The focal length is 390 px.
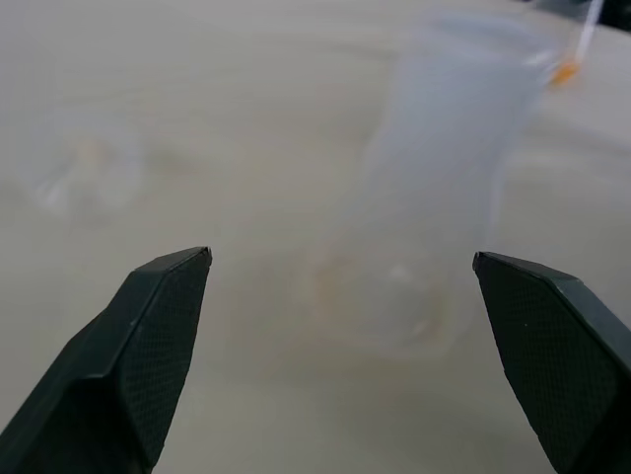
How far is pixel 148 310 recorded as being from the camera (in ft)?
0.213

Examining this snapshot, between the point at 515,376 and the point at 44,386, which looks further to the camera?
the point at 515,376

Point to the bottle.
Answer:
(435, 197)

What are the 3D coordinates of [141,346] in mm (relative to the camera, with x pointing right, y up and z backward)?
(-28, -17, -62)

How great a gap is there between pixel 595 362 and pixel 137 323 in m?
0.073

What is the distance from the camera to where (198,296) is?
0.092 metres

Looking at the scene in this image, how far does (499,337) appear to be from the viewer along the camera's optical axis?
0.290 feet

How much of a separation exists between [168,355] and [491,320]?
0.239 ft

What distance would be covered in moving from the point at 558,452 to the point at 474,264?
4.9 centimetres

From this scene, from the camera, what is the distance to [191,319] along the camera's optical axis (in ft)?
0.283

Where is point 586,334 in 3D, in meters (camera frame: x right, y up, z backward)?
(0.044, -0.016, -0.062)

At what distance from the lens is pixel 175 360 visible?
0.076 m

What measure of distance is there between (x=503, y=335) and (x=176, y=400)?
0.233ft

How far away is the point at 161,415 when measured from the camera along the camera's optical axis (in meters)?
0.069

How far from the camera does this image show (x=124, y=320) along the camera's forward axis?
62 millimetres

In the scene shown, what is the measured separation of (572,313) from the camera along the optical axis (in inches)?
2.59
